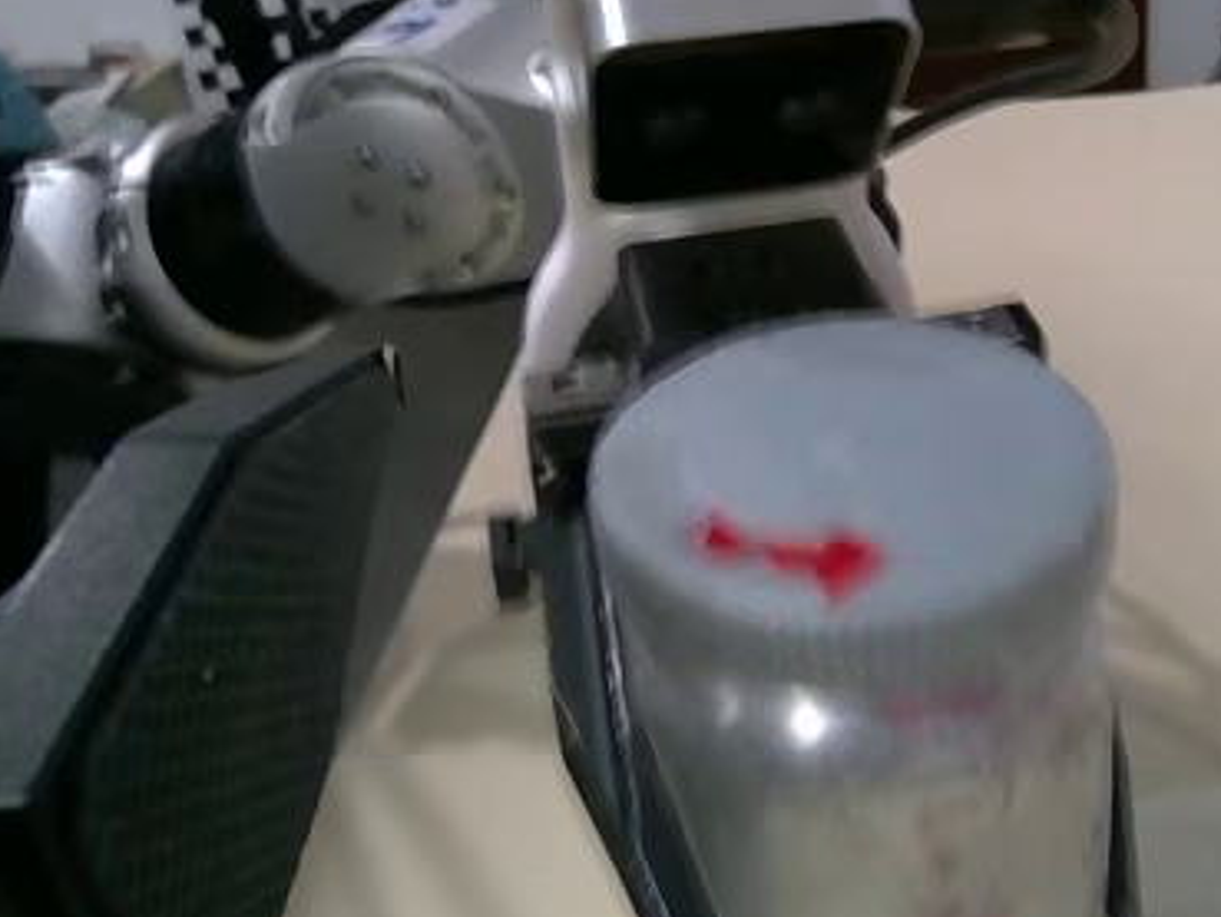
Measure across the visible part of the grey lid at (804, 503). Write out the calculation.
Real size ≈ 4.2 cm
Edges: (590, 503), (1113, 503)
Size in the image = 1113 − 590 = 523 px
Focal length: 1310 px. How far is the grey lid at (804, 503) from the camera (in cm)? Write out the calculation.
Depth = focal length × real size ÷ size in the image = 1310 × 4.2 ÷ 523 = 10.5 cm
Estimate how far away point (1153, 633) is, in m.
0.344
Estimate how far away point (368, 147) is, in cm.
26.8
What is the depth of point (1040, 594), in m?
0.092
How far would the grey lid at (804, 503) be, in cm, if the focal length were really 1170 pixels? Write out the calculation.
Depth = focal length × real size ÷ size in the image = 1170 × 4.2 ÷ 523 = 9.4 cm
